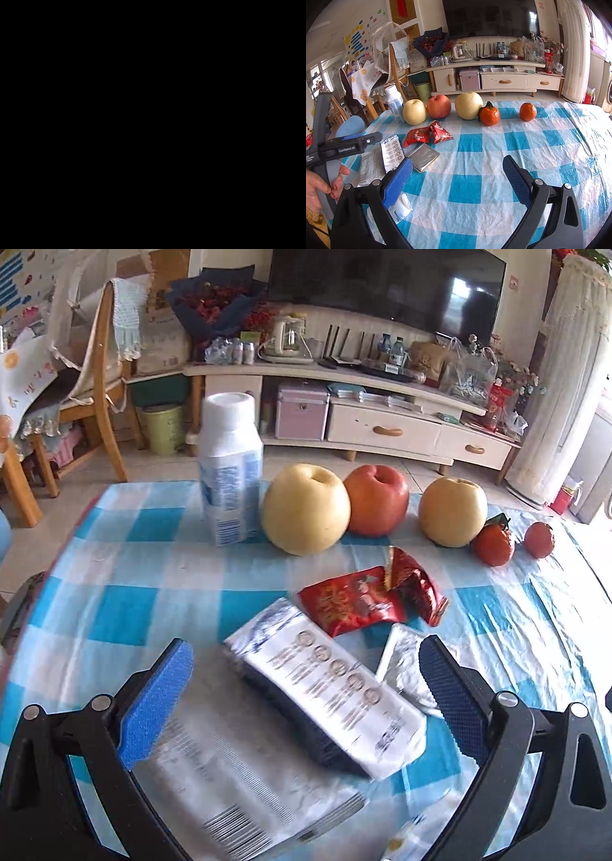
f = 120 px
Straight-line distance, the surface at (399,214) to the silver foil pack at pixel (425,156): 5.4 in.
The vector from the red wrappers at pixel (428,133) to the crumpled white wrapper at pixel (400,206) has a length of 7.6 in.
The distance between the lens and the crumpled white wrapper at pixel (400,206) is 5.6 in.
